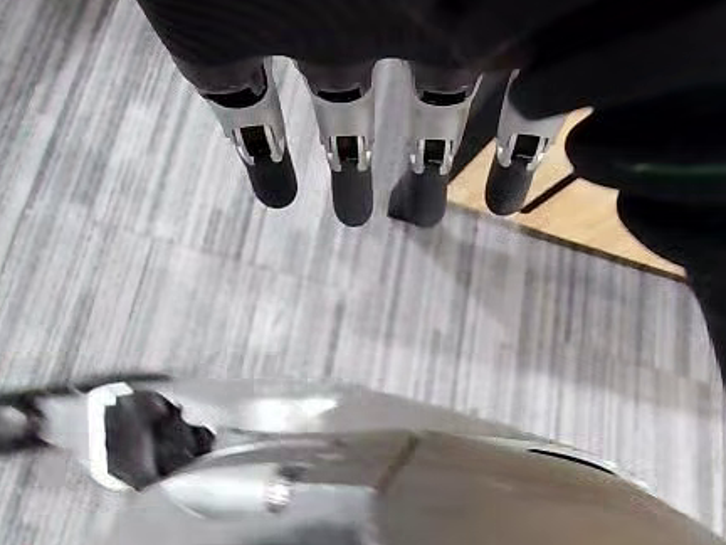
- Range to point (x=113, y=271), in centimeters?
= 61.9
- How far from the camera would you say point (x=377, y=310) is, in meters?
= 0.671
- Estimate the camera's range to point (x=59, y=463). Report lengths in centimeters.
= 55.0
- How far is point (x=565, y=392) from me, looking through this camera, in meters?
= 0.696
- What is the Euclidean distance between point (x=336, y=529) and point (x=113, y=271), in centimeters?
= 57.9
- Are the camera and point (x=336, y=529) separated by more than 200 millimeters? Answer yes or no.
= no
